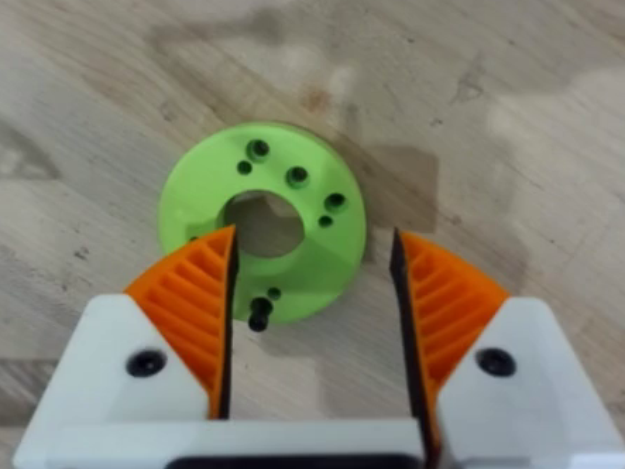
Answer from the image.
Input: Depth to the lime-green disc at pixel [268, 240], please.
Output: around 22.9 cm
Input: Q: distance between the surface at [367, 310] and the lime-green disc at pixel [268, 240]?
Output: around 5.7 cm
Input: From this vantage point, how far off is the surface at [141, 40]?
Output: around 20.6 cm
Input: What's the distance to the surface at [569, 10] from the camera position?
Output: around 19.7 cm
